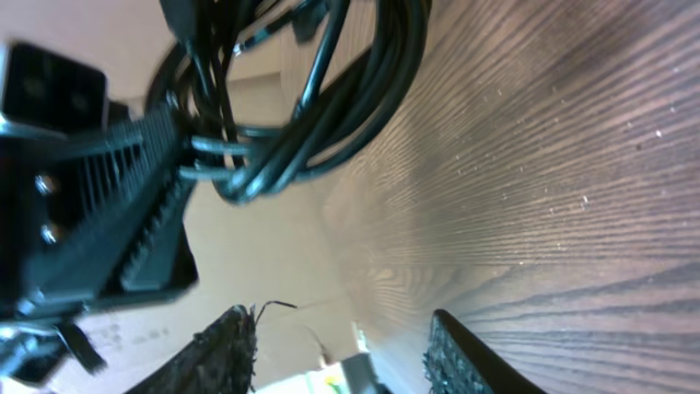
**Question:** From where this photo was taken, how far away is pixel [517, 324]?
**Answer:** 235 millimeters

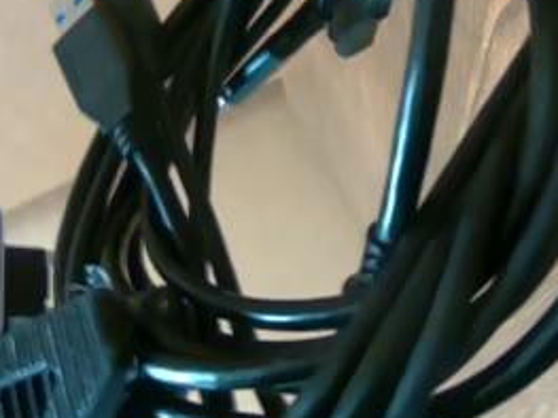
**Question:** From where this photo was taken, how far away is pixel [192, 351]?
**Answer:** 110 millimeters

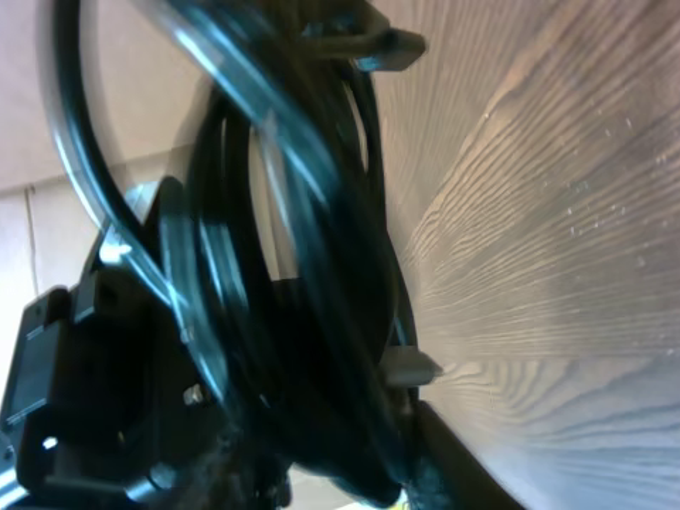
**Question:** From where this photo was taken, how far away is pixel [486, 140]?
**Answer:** 302 millimeters

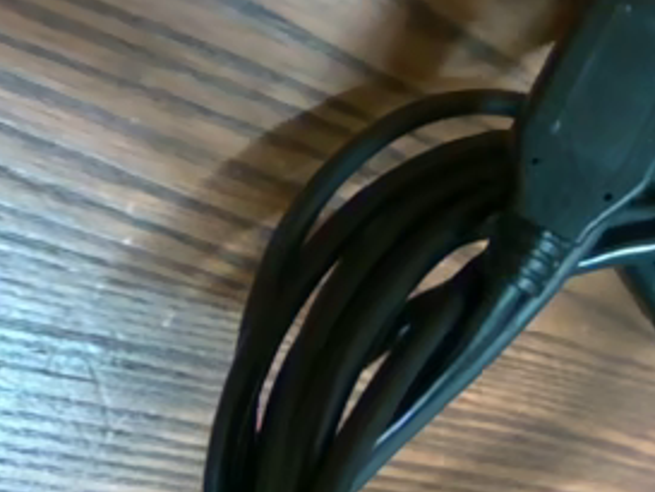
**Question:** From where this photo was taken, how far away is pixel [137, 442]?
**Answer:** 139 millimeters

